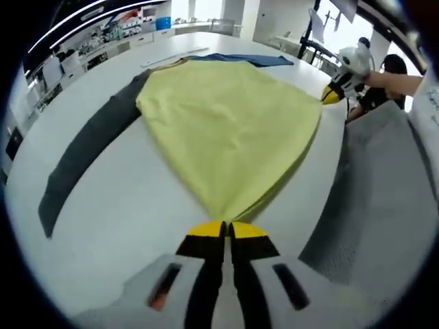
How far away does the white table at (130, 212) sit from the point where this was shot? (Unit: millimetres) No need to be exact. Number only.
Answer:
127
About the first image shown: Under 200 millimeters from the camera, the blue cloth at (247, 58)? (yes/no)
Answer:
No
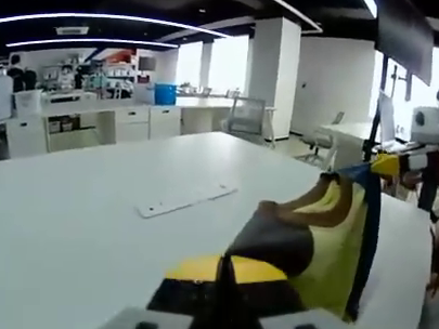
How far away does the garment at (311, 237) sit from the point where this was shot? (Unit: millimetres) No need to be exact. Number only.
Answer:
140
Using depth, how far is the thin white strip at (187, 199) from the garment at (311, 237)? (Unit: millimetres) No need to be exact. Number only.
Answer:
473
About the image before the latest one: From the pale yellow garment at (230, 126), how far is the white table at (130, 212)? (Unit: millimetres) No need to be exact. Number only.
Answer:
172
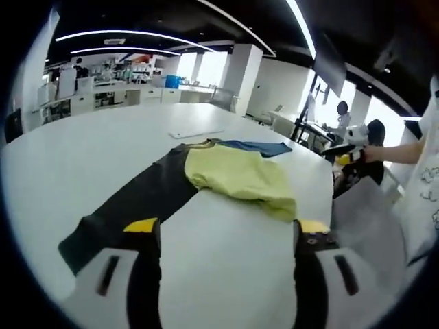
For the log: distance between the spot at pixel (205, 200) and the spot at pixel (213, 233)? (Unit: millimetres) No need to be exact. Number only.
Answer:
82
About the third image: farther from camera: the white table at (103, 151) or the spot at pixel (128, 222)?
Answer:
white table at (103, 151)
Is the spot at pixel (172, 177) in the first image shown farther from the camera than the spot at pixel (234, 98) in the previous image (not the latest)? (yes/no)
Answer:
No
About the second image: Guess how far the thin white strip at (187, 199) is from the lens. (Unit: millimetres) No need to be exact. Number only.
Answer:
587
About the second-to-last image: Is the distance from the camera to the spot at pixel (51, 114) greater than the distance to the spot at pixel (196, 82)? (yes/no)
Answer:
No
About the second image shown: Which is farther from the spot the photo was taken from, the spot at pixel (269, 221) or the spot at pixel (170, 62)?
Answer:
spot at pixel (170, 62)
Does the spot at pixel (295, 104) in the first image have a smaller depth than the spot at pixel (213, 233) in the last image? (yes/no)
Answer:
No
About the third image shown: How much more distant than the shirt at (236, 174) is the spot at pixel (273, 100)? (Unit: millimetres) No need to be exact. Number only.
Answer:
4296
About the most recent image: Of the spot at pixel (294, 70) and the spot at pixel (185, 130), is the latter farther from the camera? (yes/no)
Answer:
No
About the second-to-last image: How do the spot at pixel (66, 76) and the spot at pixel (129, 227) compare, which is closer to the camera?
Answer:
spot at pixel (129, 227)
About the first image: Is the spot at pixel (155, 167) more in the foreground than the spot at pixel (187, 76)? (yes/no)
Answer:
Yes
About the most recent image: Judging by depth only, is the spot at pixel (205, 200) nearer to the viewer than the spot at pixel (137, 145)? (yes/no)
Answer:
Yes
